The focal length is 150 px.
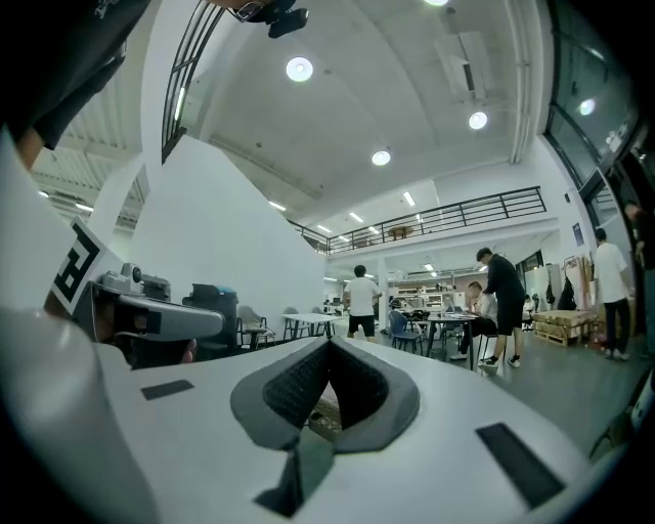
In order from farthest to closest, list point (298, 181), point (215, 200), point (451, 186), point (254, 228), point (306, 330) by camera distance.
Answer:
point (298, 181) → point (451, 186) → point (306, 330) → point (254, 228) → point (215, 200)

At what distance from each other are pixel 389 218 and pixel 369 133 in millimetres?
4709

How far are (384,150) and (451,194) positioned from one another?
253.9cm

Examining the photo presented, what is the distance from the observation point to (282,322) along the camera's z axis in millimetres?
2880

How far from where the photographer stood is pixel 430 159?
395.9 cm

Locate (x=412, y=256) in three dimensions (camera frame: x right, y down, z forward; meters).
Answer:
(2.637, -0.144, 4.466)

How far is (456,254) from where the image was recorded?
3.971 metres

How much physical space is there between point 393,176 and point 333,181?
2.564 m

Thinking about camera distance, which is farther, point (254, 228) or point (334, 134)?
point (334, 134)

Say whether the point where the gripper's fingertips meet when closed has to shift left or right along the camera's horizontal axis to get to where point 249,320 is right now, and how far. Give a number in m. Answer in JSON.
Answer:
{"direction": "left", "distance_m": 1.332}

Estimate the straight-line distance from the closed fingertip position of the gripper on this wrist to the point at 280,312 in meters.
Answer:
3.096

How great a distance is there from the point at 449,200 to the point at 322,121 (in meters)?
4.582

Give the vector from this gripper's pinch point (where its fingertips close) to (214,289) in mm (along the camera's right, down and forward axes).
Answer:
(-1171, 238, 1269)

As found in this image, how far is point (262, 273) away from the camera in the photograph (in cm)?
272.0

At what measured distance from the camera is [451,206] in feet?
11.839

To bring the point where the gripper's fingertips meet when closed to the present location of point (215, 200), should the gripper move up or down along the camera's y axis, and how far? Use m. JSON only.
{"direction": "up", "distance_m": 1.079}

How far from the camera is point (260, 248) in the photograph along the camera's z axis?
2.764m

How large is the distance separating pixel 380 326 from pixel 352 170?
572.6 cm

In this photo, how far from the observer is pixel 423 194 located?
5.754 metres

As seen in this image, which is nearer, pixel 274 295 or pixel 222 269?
pixel 222 269

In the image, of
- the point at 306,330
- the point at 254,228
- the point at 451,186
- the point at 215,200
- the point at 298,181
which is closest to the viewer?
the point at 215,200

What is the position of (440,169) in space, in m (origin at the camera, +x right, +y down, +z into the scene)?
(3.541, -2.896, 3.821)

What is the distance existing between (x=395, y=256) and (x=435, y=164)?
130.87 inches

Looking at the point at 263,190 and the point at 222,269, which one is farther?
the point at 263,190

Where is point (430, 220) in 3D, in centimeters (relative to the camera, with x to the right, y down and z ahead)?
(334.8, -133.0, 445.6)

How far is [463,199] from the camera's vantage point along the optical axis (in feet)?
11.809

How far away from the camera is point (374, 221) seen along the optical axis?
829.5cm
